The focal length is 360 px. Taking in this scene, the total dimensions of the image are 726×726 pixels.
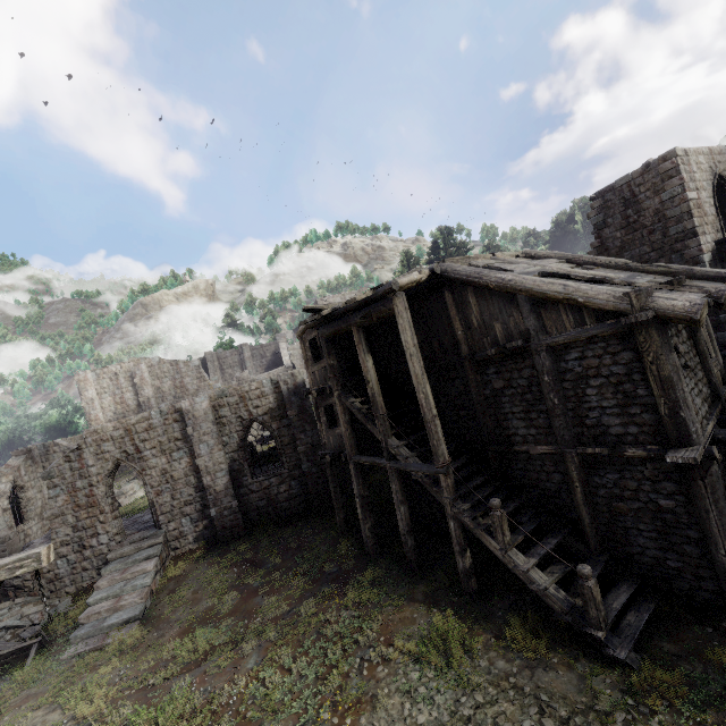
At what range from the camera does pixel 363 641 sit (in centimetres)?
986

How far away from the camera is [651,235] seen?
18.2 metres

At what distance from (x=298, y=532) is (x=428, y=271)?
1392cm

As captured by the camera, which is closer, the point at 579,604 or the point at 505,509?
the point at 579,604

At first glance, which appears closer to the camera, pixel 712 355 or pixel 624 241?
pixel 712 355

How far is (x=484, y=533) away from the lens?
953 cm

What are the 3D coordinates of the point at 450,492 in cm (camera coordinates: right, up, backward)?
(249, -368, -1028)

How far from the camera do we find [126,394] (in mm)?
36375

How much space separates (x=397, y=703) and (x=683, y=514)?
7.42m

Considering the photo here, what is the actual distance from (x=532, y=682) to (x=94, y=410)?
1610 inches

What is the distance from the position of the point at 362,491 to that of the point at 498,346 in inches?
301

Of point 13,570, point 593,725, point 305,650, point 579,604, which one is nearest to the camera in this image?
point 13,570

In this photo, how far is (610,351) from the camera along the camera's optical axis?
27.6 feet

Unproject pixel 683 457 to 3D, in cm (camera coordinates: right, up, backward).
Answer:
(627, -185, -711)

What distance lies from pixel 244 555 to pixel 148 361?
2725 centimetres

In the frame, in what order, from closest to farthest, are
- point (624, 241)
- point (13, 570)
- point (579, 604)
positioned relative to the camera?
point (13, 570), point (579, 604), point (624, 241)

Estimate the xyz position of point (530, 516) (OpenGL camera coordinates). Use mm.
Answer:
(4656, -4277, -10102)

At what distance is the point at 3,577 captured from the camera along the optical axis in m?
4.04

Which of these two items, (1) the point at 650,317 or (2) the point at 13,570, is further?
(1) the point at 650,317

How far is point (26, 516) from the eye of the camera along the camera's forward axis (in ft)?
80.0

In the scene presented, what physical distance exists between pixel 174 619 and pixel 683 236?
27604mm

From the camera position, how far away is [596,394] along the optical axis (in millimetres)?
8781

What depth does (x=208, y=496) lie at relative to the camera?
60.6ft
